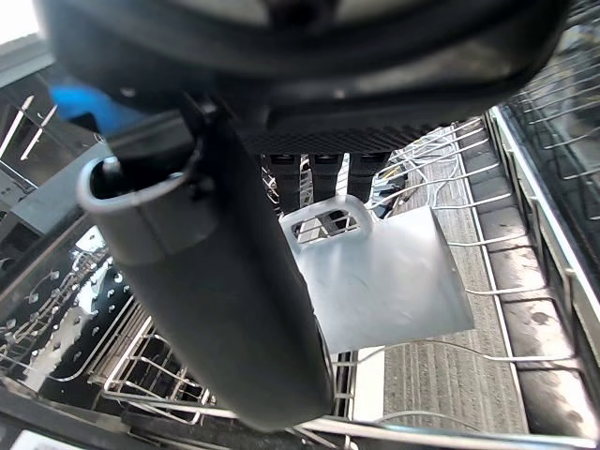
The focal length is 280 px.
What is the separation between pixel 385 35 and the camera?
1.79 inches

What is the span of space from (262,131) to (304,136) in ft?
0.036

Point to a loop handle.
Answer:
(328, 224)

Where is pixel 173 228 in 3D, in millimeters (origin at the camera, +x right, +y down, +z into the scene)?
(-24, 0, 52)

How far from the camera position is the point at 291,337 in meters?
0.073

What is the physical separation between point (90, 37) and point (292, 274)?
6.0 centimetres

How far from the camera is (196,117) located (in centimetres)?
5.4

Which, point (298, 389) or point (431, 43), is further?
point (298, 389)

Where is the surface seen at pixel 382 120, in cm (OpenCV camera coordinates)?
(1.7, -2.4, 6.3)

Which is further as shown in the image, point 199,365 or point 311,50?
point 199,365

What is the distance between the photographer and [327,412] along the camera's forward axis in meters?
0.087

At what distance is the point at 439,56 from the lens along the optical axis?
48mm

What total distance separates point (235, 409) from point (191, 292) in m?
0.041

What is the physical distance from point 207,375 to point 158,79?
2.57 inches

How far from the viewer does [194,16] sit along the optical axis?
0.043m

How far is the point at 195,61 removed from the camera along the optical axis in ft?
0.157

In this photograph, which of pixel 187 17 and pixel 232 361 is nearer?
pixel 187 17

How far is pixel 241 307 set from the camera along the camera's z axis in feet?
0.206
